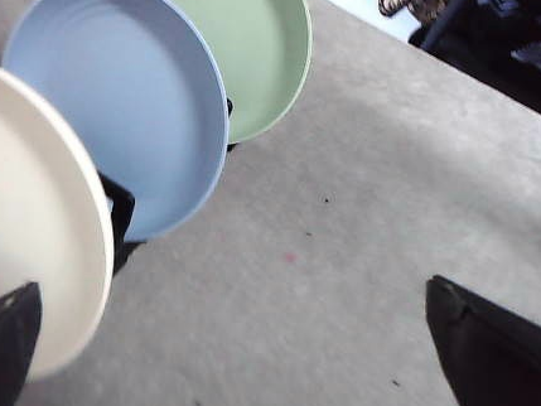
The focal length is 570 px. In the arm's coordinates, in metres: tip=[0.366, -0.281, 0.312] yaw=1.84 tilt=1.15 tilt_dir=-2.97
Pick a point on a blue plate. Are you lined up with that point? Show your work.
Blue plate: pixel (122, 64)
Going straight down, the gripper lands: below the image
Error right in the image ≈ -0.056 m
Error up in the image ≈ 0.303 m
Image right, in the arm's axes = (cos(yaw), sin(yaw)) = (cos(1.84), sin(1.84)) = (-0.266, 0.964)
Image up, in the arm's axes = (-sin(yaw), cos(yaw)) = (-0.964, -0.266)
Move = error right × image right + error up × image up = -0.056 × (-0.266, 0.964) + 0.303 × (-0.964, -0.266) = (-0.277, -0.135) m
New position = tip + move = (0.366, -0.281) + (-0.277, -0.135) = (0.089, -0.416) m
Length of the move = √((-0.277)² + (-0.135)²) = 0.308 m
Lined up (within 0.02 m)? 0.308 ≥ 0.02, so no
